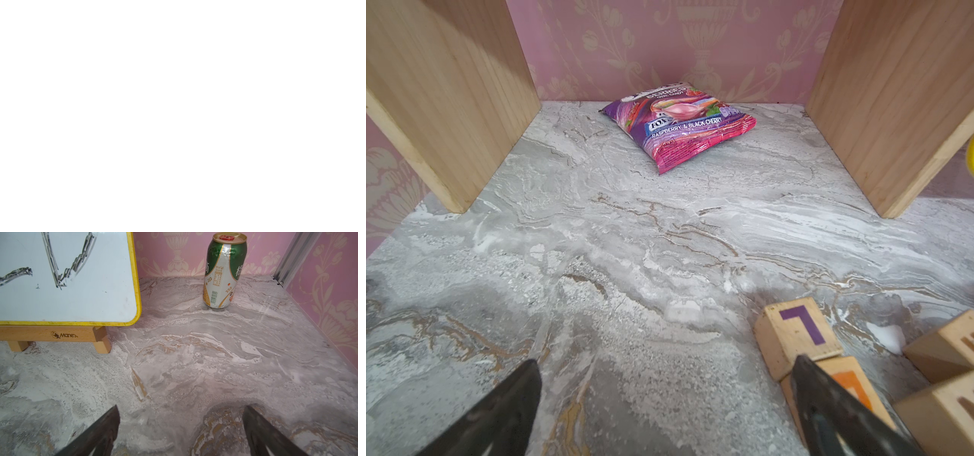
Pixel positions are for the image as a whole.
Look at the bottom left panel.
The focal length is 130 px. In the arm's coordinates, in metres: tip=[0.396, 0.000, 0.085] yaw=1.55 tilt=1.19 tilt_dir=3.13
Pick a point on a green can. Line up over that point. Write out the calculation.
Green can: pixel (223, 270)
Going straight down, the gripper lands at: (180, 430)
Error right in the image ≈ 0.073 m
Error up in the image ≈ 0.199 m
Image right, in the arm's axes = (cos(yaw), sin(yaw)) = (cos(1.55), sin(1.55)) = (0.021, 1.000)
Image up, in the arm's axes = (-sin(yaw), cos(yaw)) = (-1.000, 0.021)
Move = error right * image right + error up * image up = 0.073 * (0.021, 1.000) + 0.199 * (-1.000, 0.021) = (-0.197, 0.077) m
Goal = tip + move = (0.396, 0.000) + (-0.197, 0.077) = (0.199, 0.077) m
Distance to move = sqrt((-0.197)^2 + 0.077^2) = 0.212 m
Lined up before moving (within 0.02 m)? 0.212 >= 0.02, so no
